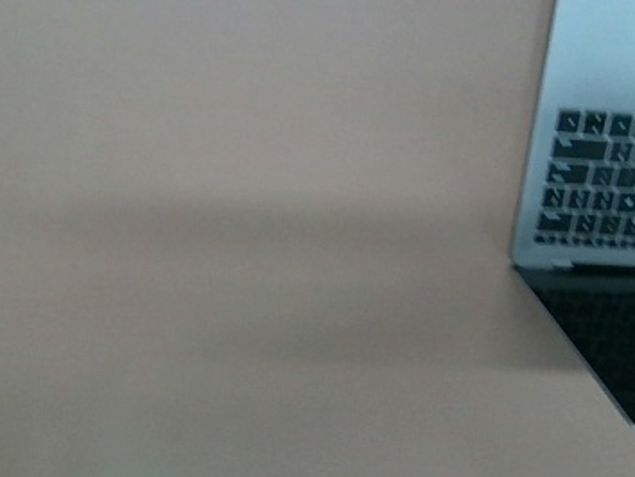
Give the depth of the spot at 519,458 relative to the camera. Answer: 59.4 cm
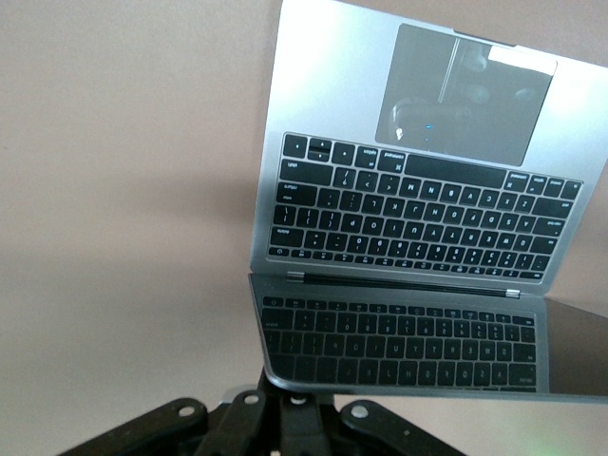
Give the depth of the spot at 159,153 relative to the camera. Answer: 27.0 cm
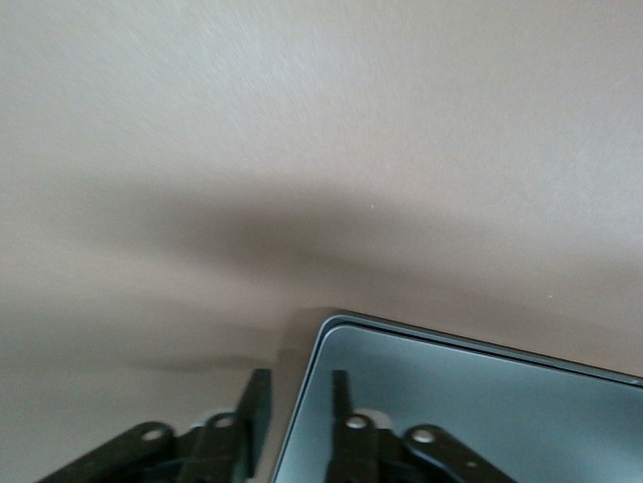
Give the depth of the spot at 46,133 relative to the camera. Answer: 14.4 cm
